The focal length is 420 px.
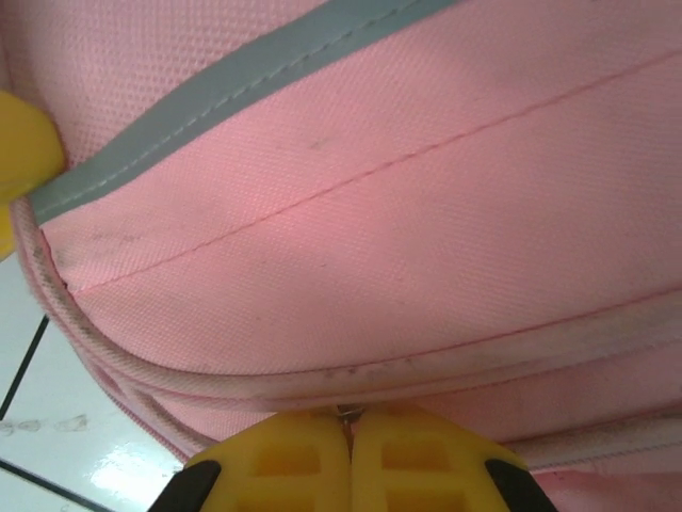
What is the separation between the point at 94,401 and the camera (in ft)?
0.658

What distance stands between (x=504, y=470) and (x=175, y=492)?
0.046m

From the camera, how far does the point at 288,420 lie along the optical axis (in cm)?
7.6

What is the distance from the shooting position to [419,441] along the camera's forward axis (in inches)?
2.77

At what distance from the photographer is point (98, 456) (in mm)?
197

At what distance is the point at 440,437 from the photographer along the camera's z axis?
0.070 metres

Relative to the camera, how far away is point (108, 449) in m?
0.197

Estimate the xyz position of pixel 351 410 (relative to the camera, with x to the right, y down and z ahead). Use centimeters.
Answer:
(0.2, 2.8, 8.0)

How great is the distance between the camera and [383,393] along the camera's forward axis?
83mm

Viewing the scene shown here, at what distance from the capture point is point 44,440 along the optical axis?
0.199 m

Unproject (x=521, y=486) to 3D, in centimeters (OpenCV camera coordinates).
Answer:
(2.4, 3.0, 5.6)

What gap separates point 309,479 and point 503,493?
0.026m

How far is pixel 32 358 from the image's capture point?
20.4 cm

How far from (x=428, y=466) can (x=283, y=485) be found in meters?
0.025

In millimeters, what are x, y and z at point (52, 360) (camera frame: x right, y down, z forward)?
(-141, 49, 203)

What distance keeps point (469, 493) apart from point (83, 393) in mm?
205
